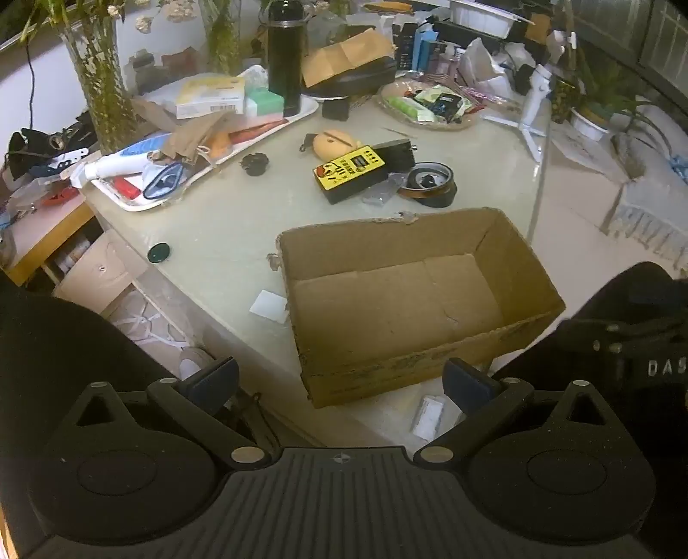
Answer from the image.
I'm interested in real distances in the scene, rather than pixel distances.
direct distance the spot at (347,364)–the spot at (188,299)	18.3cm
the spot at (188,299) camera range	31.8cm
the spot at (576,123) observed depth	118.0cm
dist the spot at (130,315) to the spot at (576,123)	211.6cm
